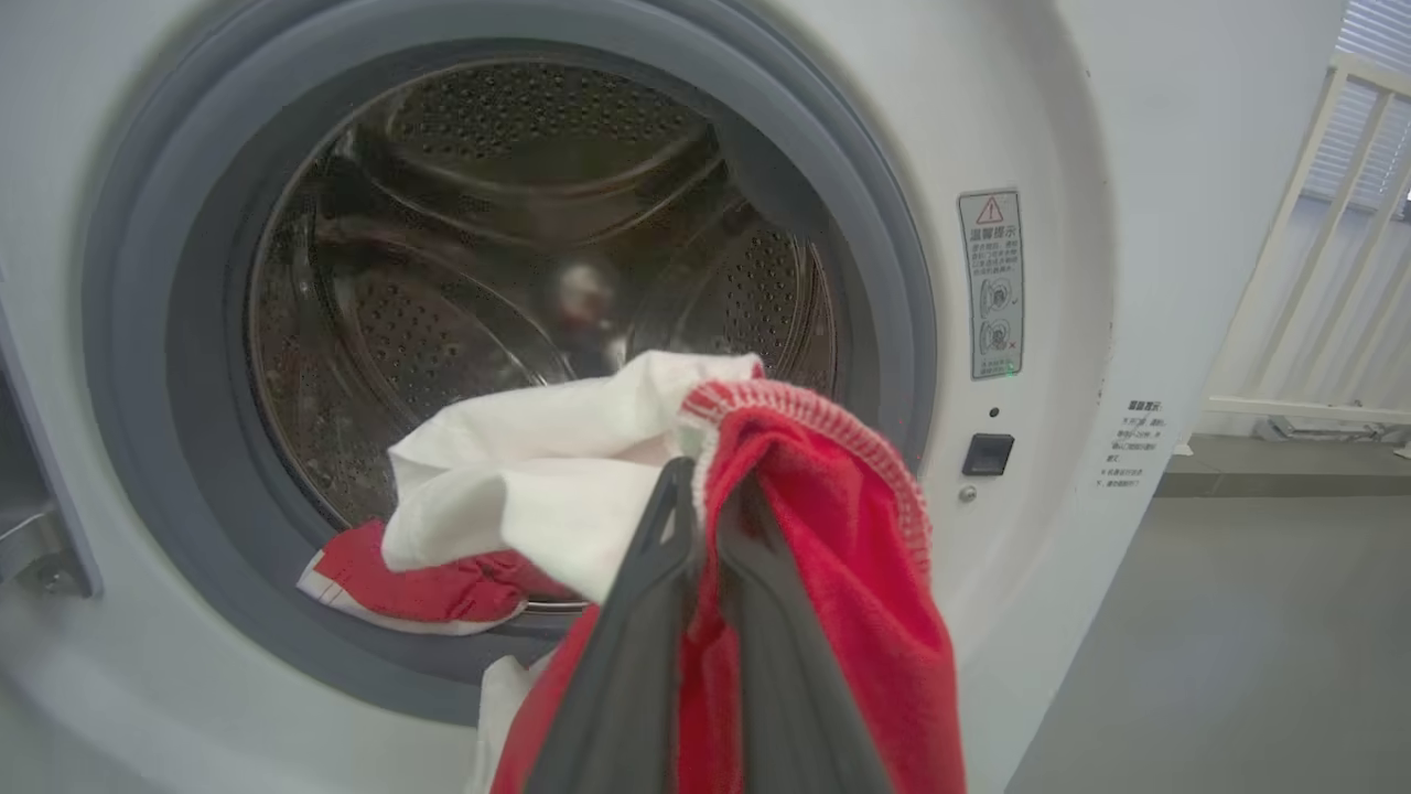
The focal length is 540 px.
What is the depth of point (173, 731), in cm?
22.7
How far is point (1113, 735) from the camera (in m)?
0.618
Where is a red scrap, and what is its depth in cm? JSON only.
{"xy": [430, 585], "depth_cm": 27.7}
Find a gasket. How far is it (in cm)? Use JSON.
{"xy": [142, 440], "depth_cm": 18.3}
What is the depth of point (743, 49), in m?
0.168
